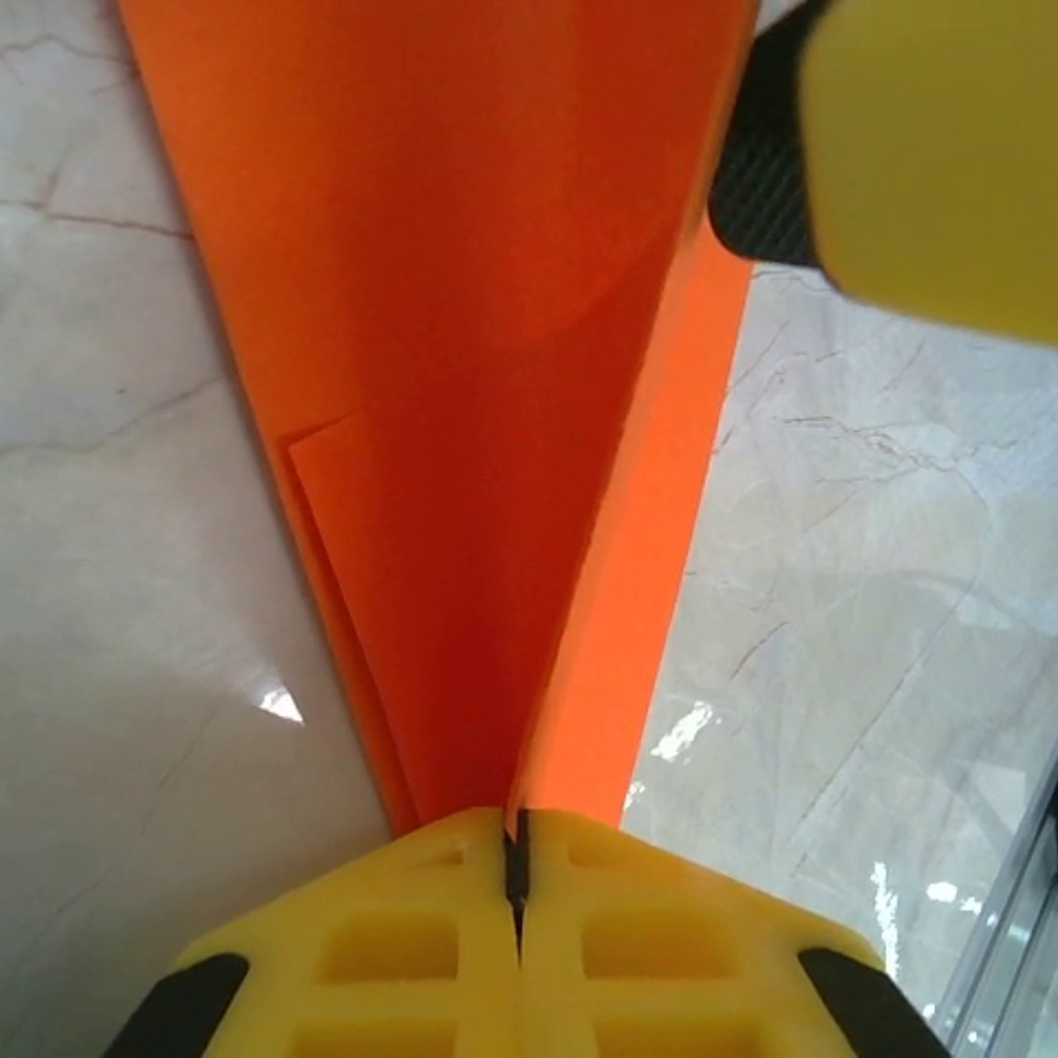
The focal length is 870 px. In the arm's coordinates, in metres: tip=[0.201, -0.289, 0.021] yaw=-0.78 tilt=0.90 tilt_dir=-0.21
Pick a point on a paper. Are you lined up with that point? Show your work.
Paper: at (459, 397)
Spot straight below the gripper: (476, 844)
Gap right in the picture ~ -0.011 m
Gap up in the picture ~ 0.048 m
Picture right, in the arm's axes = (cos(yaw), sin(yaw)) = (cos(-0.78), sin(-0.78)) = (0.711, -0.703)
Picture up, in the arm's axes = (-sin(yaw), cos(yaw)) = (0.703, 0.711)
Move = gap right * picture right + gap up * picture up = -0.011 * (0.711, -0.703) + 0.048 * (0.703, 0.711) = (0.026, 0.042) m
Goal = tip + move = (0.201, -0.289) + (0.026, 0.042) = (0.227, -0.247) m
Length of the move = sqrt(0.026**2 + 0.042**2) = 0.049 m
Lined up (within 0.02 m)? 0.049 >= 0.02, so no
